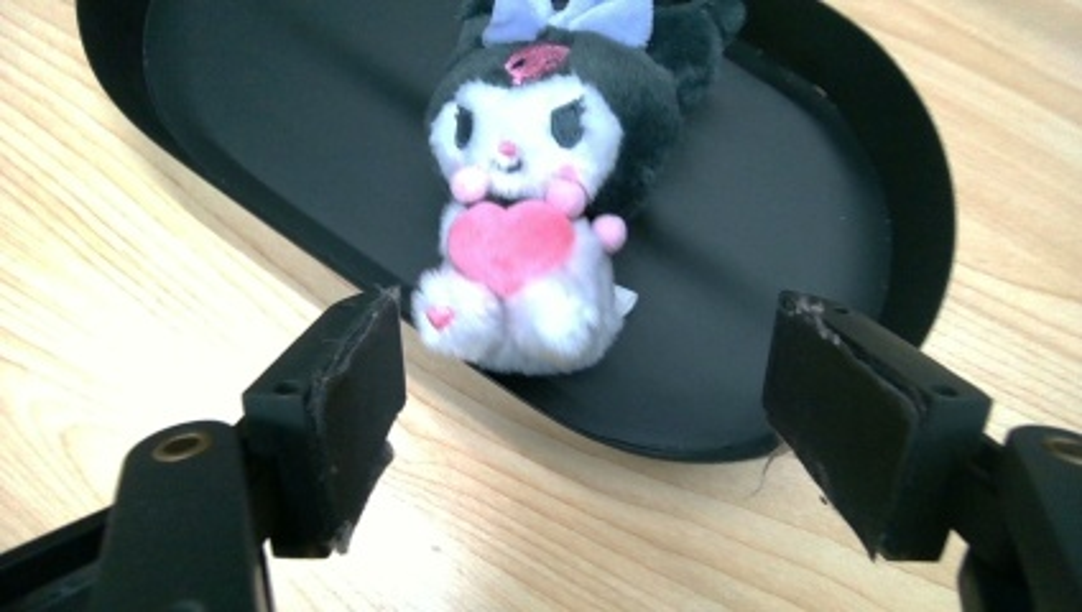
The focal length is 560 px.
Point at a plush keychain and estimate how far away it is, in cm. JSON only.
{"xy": [572, 82], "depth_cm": 14.3}
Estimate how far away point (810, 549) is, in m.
0.169
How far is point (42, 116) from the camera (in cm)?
20.5
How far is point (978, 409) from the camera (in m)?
0.064
